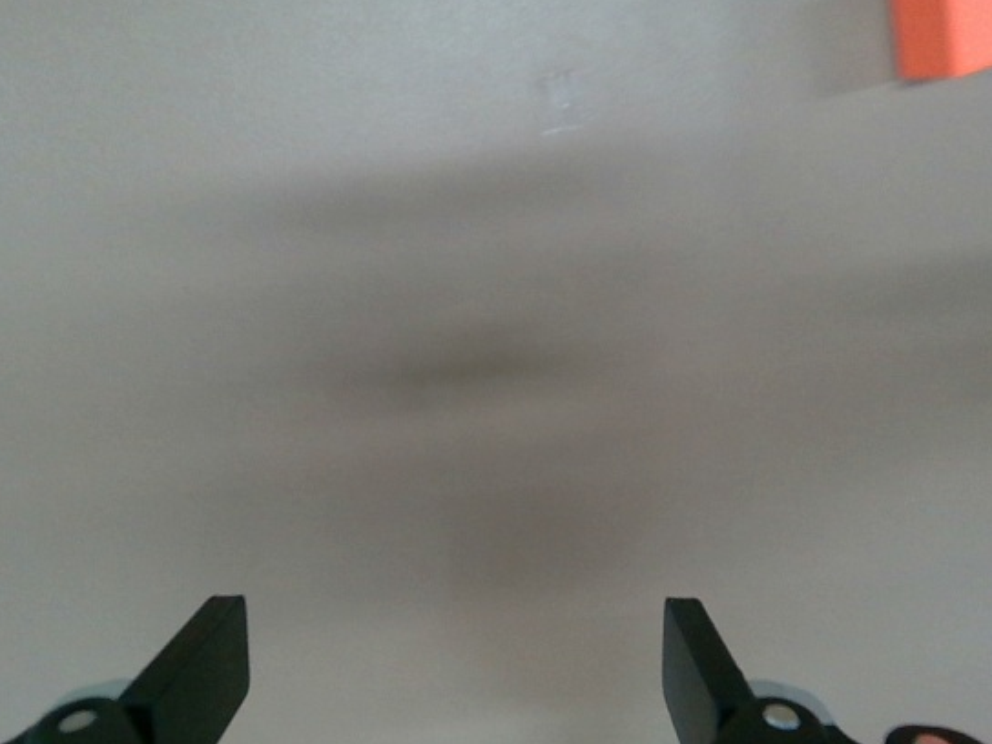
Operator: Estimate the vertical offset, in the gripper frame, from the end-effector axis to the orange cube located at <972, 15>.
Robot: Go 8.0 inches up.
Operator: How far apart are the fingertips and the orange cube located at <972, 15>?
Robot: The gap is 14.3 inches.
